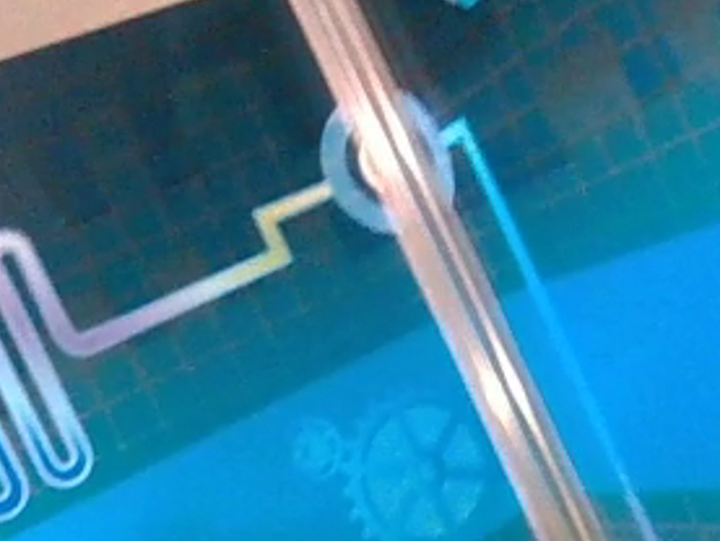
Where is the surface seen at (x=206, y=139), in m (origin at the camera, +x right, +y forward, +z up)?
(-0.129, 0.858, 0.109)

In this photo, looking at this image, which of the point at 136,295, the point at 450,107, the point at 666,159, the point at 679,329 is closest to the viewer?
the point at 666,159

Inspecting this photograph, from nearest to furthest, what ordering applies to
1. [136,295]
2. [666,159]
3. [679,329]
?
[666,159], [679,329], [136,295]

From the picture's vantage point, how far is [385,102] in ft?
2.96

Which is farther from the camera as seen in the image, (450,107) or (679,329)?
(450,107)

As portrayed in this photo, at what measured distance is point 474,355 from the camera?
0.90 m

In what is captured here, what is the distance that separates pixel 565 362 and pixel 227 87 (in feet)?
1.21

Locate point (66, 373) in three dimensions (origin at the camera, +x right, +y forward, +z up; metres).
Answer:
(-0.226, 0.769, -0.079)

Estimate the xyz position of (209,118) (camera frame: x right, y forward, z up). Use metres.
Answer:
(-0.128, 0.863, 0.127)

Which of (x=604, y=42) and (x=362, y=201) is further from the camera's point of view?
(x=362, y=201)

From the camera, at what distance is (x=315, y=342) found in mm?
862

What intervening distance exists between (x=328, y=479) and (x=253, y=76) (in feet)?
1.15

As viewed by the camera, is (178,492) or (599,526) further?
(599,526)

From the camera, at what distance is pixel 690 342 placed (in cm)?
73.6

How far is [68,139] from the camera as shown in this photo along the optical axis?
807mm

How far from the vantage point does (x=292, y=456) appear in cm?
83.1

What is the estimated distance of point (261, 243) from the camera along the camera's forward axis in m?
0.86

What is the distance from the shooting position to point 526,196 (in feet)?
2.70

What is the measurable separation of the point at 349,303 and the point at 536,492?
0.783ft

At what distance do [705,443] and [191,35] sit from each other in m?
0.53

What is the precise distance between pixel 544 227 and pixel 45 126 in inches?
15.81

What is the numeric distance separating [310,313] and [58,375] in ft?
0.71

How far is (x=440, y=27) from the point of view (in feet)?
2.73
